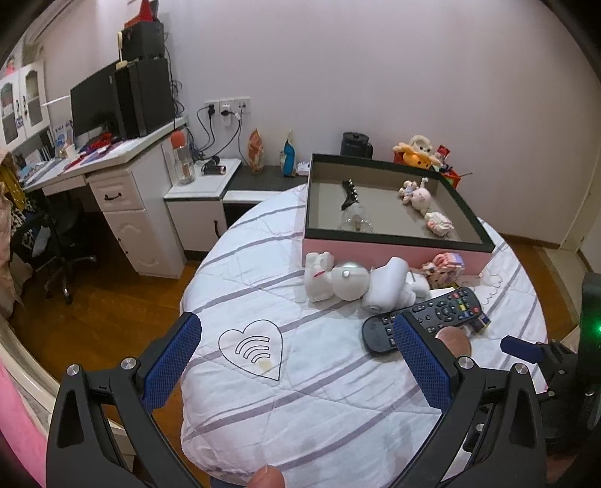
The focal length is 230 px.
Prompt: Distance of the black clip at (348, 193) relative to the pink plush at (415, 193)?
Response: 12.3 centimetres

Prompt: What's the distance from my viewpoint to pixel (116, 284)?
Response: 109.8 centimetres

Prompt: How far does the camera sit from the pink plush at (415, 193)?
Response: 36.3 centimetres

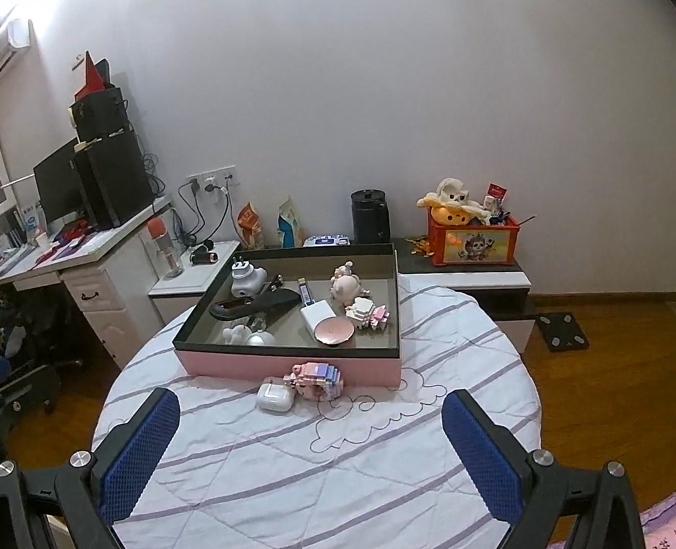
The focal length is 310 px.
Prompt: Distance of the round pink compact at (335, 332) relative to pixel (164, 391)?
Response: 26.2 centimetres

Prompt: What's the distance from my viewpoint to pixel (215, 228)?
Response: 138.3 centimetres

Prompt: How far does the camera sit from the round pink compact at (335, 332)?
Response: 34.7 centimetres

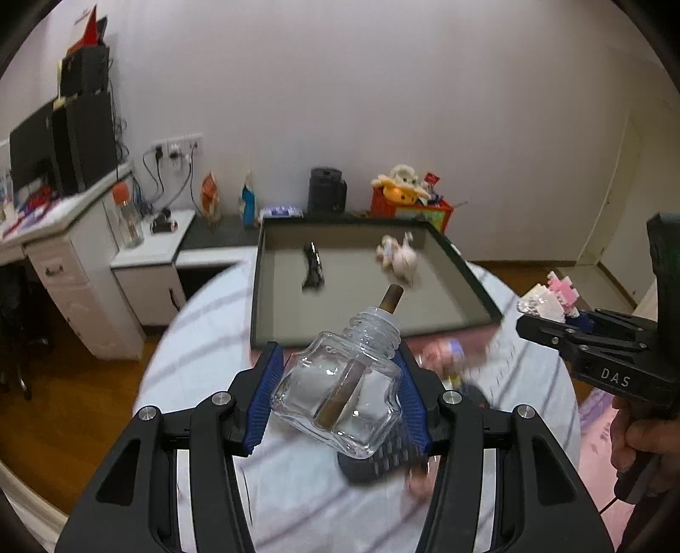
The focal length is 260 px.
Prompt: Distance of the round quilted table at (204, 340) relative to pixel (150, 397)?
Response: 9.5 centimetres

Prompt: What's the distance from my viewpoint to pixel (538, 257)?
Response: 183.3 centimetres

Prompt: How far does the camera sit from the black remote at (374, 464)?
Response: 17.6 centimetres

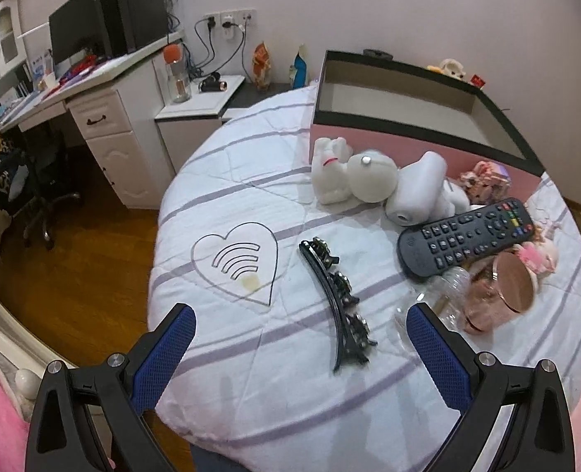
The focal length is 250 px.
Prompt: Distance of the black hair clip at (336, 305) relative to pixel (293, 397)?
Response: 6.4 centimetres

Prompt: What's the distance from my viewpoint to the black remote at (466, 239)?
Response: 16.6 centimetres

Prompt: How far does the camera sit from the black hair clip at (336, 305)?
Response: 15.5 centimetres

